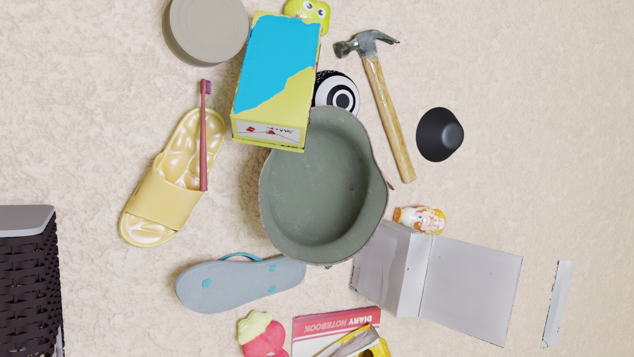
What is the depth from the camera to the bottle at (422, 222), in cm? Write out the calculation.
Edge pixels: (393, 213), (445, 224)
Physical size across the line of sight: about 11.6 cm
Size in pixels = sqrt((445 - 393)^2 + (224 - 213)^2) = 53 px
Focal length: about 450 px
Distance = focal length * physical size / size in pixels = 450 * 11.6 / 53 = 98.5 cm
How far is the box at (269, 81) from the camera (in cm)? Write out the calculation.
Edge pixels: (285, 16), (265, 147)
Physical size across the line of sight: about 21.5 cm
Size in pixels = sqrt((285 - 265)^2 + (147 - 16)^2) = 133 px
Distance = focal length * physical size / size in pixels = 450 * 21.5 / 133 = 72.7 cm
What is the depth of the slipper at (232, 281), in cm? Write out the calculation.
Edge pixels: (175, 292), (305, 274)
Physical size across the line of sight: about 24.7 cm
Size in pixels = sqrt((305 - 175)^2 + (292 - 274)^2) = 131 px
Distance = focal length * physical size / size in pixels = 450 * 24.7 / 131 = 84.8 cm
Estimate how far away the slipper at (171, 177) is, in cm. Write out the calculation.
Edge pixels: (219, 114), (133, 245)
Physical size across the line of sight: about 26.1 cm
Size in pixels = sqrt((219 - 133)^2 + (245 - 114)^2) = 157 px
Distance = focal length * physical size / size in pixels = 450 * 26.1 / 157 = 74.8 cm
